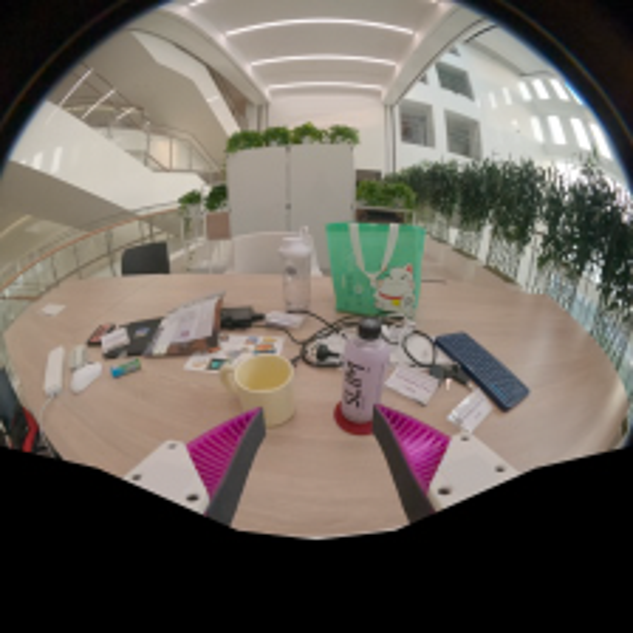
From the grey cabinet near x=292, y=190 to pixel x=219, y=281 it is 77.7 inches.
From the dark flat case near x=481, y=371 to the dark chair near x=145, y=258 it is 79.2 inches.
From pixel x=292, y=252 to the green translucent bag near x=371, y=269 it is 8.3 inches.
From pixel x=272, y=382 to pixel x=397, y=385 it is 9.0 inches.
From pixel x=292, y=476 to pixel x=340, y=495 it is 2.8 inches.
